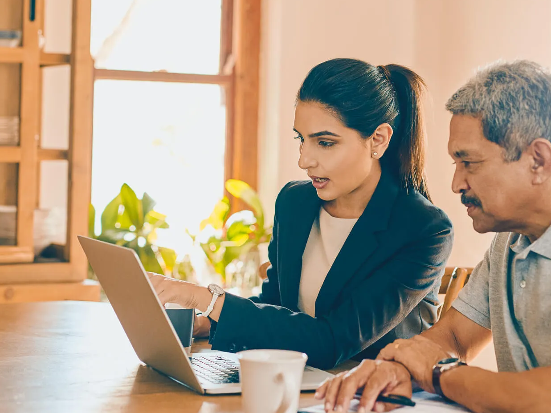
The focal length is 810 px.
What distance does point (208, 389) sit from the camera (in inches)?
44.7

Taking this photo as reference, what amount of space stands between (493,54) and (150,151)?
1.62 meters

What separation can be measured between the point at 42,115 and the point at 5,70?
7.8 inches

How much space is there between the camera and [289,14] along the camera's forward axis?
3673 millimetres

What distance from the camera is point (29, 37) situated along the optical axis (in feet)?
9.80

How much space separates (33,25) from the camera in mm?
2989

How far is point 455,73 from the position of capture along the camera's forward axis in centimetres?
353

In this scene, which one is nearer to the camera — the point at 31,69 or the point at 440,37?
the point at 31,69

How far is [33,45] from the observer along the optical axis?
299cm

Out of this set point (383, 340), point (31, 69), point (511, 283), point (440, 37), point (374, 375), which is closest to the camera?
point (374, 375)

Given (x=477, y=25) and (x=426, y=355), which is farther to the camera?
(x=477, y=25)

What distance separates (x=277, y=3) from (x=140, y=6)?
24.9 inches

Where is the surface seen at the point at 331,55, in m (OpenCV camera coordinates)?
(0.26, -0.70, 3.74)

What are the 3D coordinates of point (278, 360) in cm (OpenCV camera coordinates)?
(0, 18, 95)

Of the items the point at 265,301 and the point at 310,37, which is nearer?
the point at 265,301

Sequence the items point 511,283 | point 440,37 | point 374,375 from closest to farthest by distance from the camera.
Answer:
point 374,375
point 511,283
point 440,37

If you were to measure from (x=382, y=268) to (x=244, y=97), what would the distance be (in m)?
2.37

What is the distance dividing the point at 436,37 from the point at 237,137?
1050 millimetres

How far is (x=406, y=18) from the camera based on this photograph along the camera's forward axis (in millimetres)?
3796

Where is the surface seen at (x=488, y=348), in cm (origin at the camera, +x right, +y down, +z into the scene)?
(93, 62, 347)

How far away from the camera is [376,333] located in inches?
61.1

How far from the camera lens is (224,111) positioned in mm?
3939

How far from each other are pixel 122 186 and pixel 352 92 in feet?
6.60
